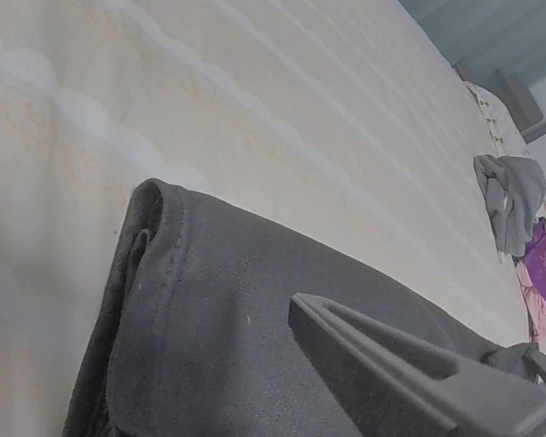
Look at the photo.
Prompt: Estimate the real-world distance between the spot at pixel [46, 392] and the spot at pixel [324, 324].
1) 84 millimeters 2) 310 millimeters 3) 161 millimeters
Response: 1)

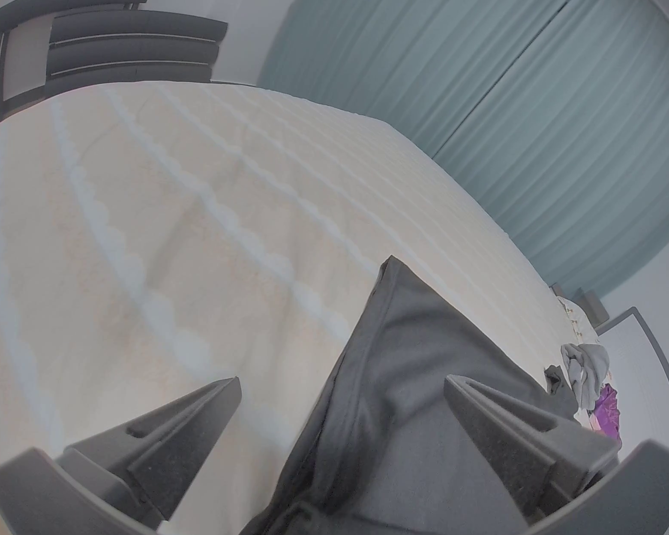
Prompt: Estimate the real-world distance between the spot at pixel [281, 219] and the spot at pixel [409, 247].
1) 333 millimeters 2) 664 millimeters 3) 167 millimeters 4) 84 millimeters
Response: 3)

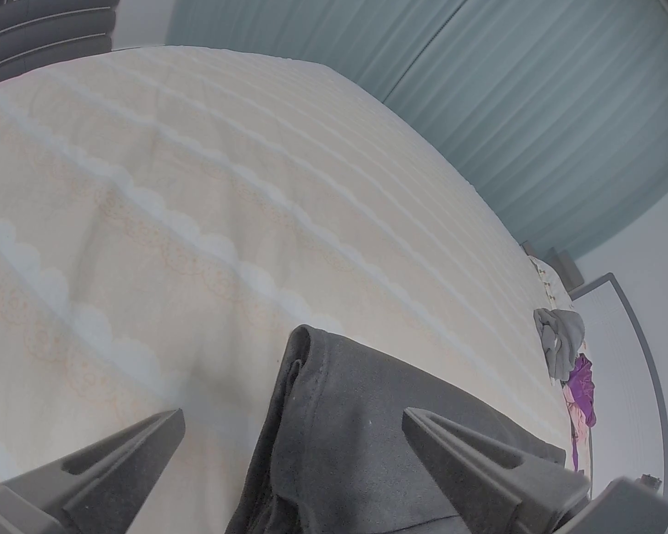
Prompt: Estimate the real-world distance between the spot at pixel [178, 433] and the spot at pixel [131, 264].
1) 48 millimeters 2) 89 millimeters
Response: 2)

